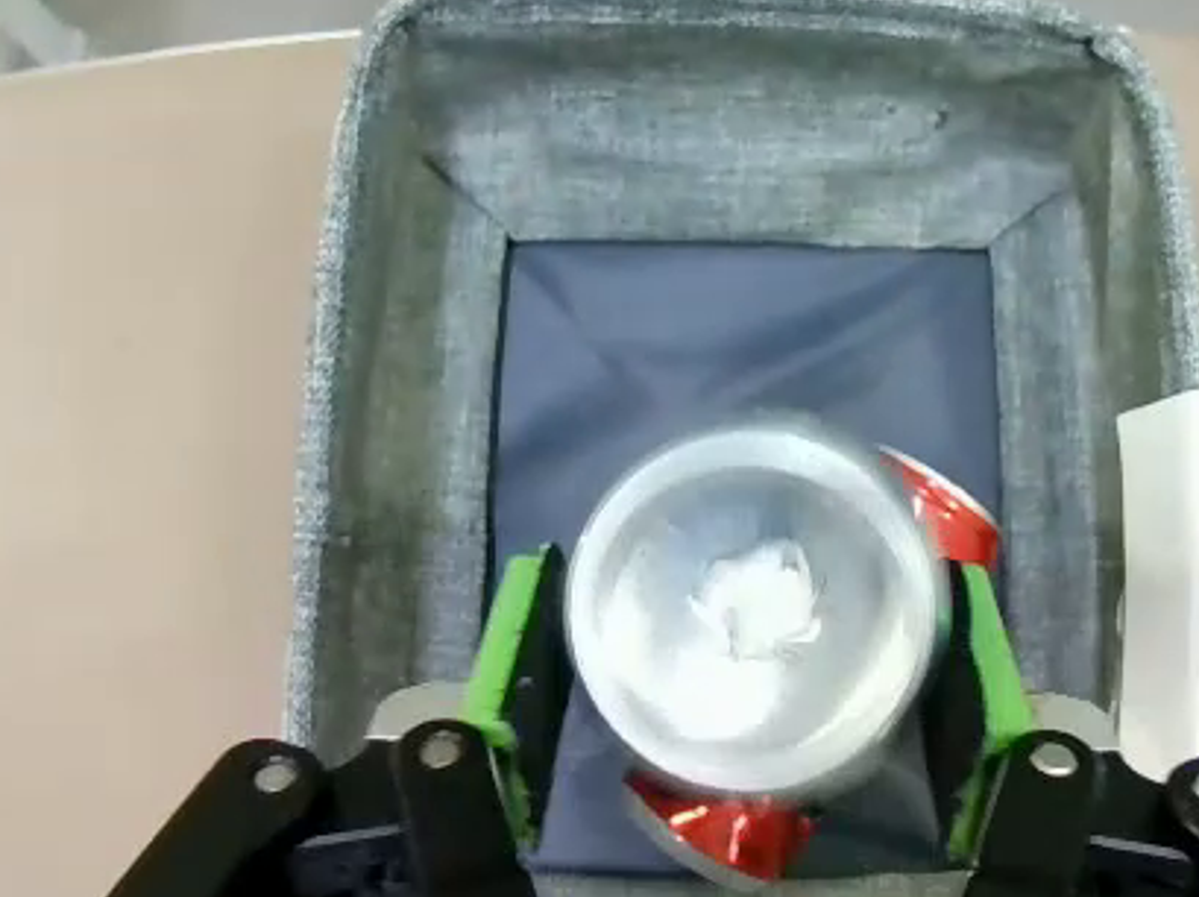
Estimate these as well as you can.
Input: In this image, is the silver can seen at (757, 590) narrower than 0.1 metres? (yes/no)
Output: yes
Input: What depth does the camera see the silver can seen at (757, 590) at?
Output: ~13 centimetres
